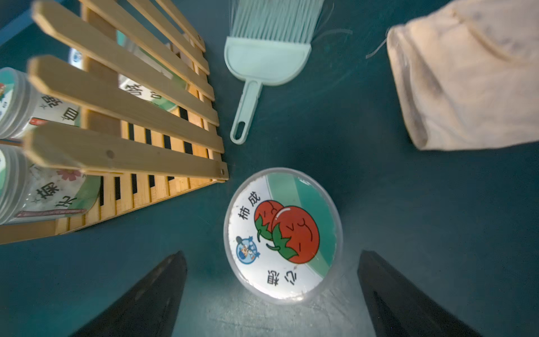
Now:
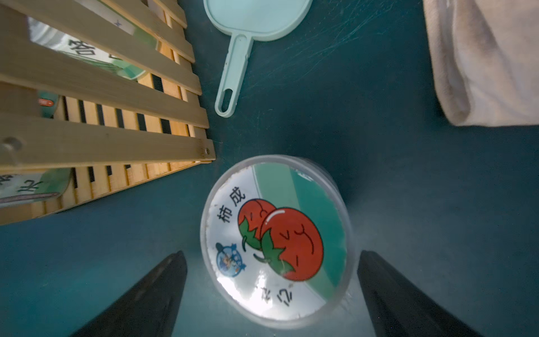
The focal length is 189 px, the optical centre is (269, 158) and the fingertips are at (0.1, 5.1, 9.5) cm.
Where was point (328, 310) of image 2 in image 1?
[324, 285]
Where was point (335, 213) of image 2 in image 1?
[327, 208]
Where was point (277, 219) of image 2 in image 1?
[284, 215]
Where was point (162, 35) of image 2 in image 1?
[192, 80]
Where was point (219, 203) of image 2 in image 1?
[239, 204]
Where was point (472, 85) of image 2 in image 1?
[427, 119]
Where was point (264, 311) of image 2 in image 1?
[274, 291]
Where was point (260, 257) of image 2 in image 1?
[271, 246]
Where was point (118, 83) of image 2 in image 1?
[162, 115]
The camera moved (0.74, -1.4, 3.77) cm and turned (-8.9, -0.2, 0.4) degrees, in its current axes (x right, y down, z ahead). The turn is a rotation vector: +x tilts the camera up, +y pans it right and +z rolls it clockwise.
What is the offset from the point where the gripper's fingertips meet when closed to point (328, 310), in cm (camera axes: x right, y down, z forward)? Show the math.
In image 1: (324, 285)
Lens distortion: small
Without the rotation = (324, 285) rotated by (8.9, 0.2, -0.4) degrees = (321, 246)
Shift in y = 246 − 310 = -64 px
Pixels from centre = 246 − 158 = 88 px
Depth = (focal length × move down − pixels from centre × move ahead) ÷ shift = (189 × (-1.4) − 88 × 3.77) ÷ (-64) = (-264.6 − 331.76) ÷ (-64) = -596.36 ÷ (-64) = 9.3 cm
Right of the camera ≈ 2.9 cm
Down from the camera ≈ 7.0 cm
Offset = (right, down, depth) − fingertips = (2.9, 7.0, 9.3) − (0.1, 5.1, 9.5) = (2.8, 1.9, -0.2) cm
Would the fingertips close on that exact spot? maybe
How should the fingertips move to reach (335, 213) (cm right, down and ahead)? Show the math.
In image 1: (327, 208)
Lens distortion: small
Without the rotation = (327, 208) rotated by (8.9, 0.2, -0.4) degrees = (326, 177)
Shift in y = 177 − 213 = -36 px
Pixels from centre = 177 − 158 = 19 px
Depth = (focal length × move down − pixels from centre × move ahead) ÷ shift = (189 × (-1.4) − 19 × 3.77) ÷ (-36) = (-264.6 − 71.63) ÷ (-36) = -336.23 ÷ (-36) = 9.3 cm
Right of the camera ≈ 3.3 cm
Down from the camera ≈ 2.5 cm
Offset = (right, down, depth) − fingertips = (3.3, 2.5, 9.3) − (0.1, 5.1, 9.5) = (3.2, -2.6, -0.2) cm
Would the fingertips close on that exact spot? no
